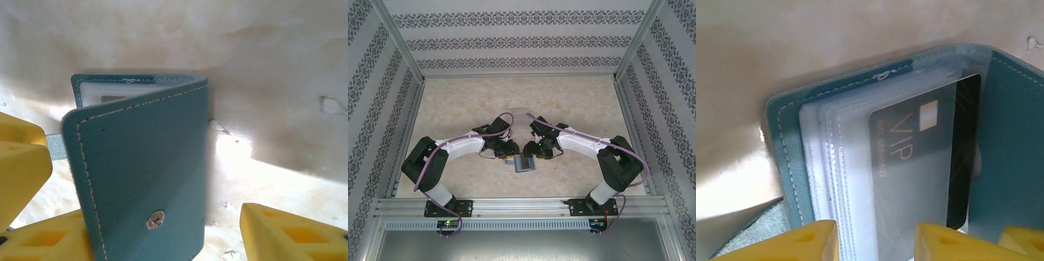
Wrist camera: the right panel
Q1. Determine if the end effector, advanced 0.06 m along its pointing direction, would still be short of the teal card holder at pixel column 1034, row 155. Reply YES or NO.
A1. NO

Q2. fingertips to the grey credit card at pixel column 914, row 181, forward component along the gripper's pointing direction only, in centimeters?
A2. 4.3 cm.

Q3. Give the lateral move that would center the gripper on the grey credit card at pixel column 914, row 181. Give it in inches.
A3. 0.6 in to the right, roughly.

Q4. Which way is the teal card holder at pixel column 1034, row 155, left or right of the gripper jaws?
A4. Right.

